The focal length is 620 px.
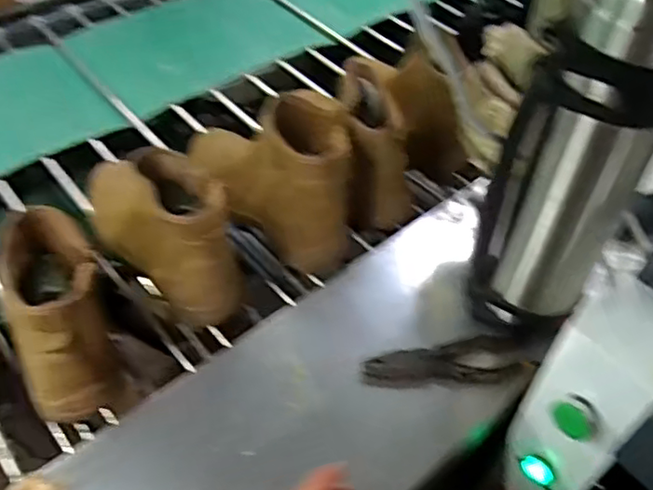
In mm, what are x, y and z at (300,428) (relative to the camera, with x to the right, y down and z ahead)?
(-26, 183, 621)

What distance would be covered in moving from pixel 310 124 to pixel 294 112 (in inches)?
0.92

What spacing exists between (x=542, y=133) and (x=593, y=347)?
0.191m

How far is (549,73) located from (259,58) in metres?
0.760

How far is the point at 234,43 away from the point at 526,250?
0.771m

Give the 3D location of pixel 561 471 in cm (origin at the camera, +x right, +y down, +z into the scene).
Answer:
(25.0, 24.2, 64.5)

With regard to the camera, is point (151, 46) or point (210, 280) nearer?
point (210, 280)

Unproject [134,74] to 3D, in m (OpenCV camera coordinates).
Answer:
(-0.334, -0.297, 1.107)

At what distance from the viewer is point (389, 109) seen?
2.550 feet

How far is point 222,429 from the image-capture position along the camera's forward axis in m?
0.615

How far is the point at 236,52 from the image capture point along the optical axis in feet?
3.778

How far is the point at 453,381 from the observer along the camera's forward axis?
66.5 cm

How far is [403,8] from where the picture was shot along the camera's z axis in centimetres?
134.9

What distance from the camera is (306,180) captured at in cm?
72.3

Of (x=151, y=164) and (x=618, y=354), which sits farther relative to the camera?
(x=151, y=164)

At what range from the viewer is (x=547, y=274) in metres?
0.630

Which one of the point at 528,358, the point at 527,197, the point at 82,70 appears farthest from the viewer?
the point at 82,70

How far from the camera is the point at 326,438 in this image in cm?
62.0

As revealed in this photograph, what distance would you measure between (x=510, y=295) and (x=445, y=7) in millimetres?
877

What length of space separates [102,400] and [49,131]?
0.515 metres

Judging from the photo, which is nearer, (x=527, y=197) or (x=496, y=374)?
(x=527, y=197)

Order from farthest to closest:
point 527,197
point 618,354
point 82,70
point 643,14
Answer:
point 82,70 → point 527,197 → point 618,354 → point 643,14

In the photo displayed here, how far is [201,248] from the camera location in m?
0.656
